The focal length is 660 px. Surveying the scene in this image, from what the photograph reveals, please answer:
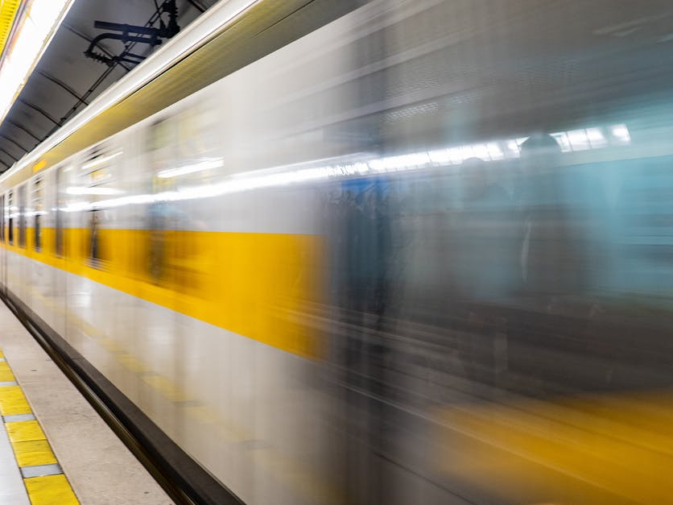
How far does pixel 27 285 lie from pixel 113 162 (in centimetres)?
552

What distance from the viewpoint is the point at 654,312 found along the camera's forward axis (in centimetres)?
116

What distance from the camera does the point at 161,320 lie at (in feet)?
11.8

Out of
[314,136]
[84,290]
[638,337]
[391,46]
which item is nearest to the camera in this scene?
[638,337]

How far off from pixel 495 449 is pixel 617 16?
35.3 inches

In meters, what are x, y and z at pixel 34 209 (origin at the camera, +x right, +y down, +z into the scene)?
(-3.79, -0.54, 8.10)

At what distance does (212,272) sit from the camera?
2888 mm

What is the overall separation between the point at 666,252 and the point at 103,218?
4270 mm

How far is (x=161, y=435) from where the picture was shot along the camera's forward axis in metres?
3.96

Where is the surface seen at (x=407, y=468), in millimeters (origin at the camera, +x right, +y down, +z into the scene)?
(182, 554, 1716)

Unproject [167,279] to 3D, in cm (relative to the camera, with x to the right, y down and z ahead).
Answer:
(-89, 14, 345)

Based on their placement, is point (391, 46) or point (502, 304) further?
point (391, 46)

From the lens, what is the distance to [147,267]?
381cm

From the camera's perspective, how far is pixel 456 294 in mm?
1560

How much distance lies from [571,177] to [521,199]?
5.2 inches

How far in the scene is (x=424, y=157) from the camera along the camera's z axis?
166 centimetres

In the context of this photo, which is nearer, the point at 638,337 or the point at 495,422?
the point at 638,337

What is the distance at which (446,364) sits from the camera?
1.59 m

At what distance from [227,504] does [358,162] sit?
1.70m

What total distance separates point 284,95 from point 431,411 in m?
1.27

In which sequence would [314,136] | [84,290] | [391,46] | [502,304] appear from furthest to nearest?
[84,290], [314,136], [391,46], [502,304]

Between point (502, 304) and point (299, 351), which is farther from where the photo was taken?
point (299, 351)

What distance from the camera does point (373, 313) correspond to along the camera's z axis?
1.86m
